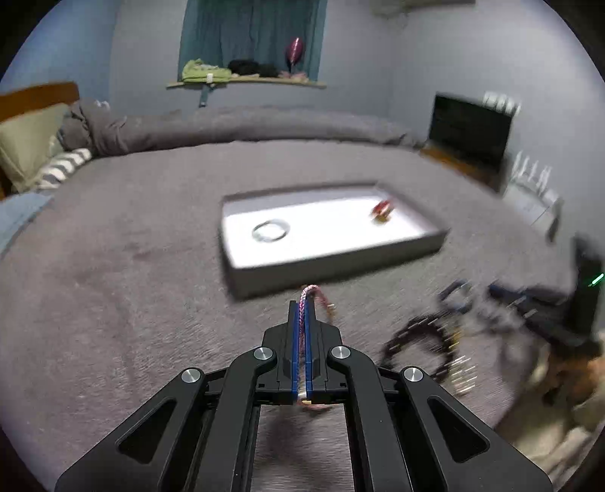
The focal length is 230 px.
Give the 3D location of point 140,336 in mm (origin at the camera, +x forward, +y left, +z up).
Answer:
(154, 139, -74)

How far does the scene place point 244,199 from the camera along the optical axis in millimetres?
356

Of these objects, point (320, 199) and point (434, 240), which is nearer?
point (434, 240)

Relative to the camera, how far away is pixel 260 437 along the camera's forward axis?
4.93 inches

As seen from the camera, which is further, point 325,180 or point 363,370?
point 325,180

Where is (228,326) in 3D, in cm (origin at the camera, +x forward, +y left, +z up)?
(18.8, 6.4, -6.6)

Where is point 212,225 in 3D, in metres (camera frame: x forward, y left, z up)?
(0.326, 0.134, 0.037)

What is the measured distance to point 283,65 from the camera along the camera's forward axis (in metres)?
2.22

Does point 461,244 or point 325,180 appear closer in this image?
point 461,244

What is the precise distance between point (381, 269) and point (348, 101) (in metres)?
2.61

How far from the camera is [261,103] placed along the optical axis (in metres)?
1.99

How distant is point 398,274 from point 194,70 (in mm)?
2442

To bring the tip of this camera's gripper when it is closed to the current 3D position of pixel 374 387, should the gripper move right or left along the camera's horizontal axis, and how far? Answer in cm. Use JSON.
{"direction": "right", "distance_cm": 2.2}

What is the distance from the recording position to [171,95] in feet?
5.24

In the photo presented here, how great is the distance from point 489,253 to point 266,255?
1.244ft

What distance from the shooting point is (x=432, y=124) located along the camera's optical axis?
1495 millimetres

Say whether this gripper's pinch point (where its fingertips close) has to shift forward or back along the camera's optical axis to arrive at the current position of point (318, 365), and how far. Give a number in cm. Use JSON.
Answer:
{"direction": "back", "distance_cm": 5.4}

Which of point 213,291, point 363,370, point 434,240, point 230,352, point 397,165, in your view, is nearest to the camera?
point 363,370

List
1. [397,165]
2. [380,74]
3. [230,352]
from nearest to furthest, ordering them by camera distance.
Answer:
[230,352], [397,165], [380,74]

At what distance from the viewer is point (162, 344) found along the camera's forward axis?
15.5cm

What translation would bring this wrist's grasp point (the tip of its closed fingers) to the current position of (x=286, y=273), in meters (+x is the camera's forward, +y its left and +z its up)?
(0.087, 0.015, 0.013)

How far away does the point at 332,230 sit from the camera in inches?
13.14

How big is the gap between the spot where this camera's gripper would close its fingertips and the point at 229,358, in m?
0.08

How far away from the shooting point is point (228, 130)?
763mm

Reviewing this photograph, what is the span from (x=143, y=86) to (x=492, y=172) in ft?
9.82

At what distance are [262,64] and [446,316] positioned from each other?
2.90 meters

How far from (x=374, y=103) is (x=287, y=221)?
8.844 ft
